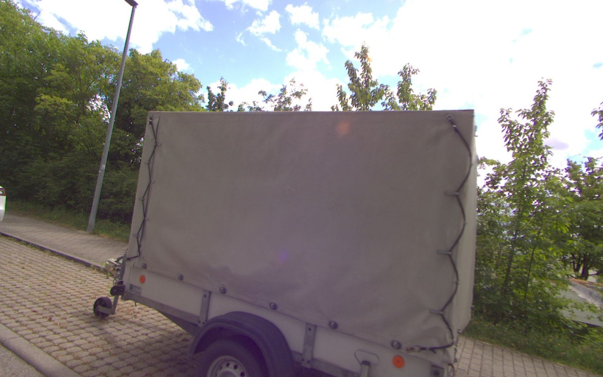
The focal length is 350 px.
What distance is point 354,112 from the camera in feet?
6.93

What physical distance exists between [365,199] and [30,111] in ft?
47.3

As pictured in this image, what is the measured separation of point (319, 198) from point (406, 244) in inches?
22.7

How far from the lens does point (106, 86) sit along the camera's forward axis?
12.3 meters

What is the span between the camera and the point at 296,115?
233cm

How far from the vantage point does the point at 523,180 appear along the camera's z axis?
6.69 meters

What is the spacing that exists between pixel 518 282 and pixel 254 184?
17.9ft

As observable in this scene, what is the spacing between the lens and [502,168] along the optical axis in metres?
5.78

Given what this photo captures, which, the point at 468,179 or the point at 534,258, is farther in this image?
the point at 534,258

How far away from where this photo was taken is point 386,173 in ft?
6.54

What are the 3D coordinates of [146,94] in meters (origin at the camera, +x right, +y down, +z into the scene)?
(-4.73, -2.74, 10.67)

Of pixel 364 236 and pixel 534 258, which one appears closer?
pixel 364 236

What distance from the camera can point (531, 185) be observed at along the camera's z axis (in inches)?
235

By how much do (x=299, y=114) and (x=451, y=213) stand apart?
3.63 ft

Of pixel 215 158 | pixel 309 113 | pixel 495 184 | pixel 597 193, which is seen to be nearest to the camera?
pixel 309 113

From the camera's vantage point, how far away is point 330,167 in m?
2.15

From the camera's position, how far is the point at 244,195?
245 centimetres

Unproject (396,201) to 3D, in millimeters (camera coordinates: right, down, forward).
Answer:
(531, 72, 1953)

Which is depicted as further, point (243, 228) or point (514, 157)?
point (514, 157)

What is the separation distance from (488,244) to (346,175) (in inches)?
215

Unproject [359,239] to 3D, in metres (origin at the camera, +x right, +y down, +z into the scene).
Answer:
(0.33, 0.29, 2.00)

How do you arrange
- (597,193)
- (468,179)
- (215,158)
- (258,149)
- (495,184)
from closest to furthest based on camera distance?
1. (468,179)
2. (258,149)
3. (215,158)
4. (495,184)
5. (597,193)

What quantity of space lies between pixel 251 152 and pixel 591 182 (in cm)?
3933
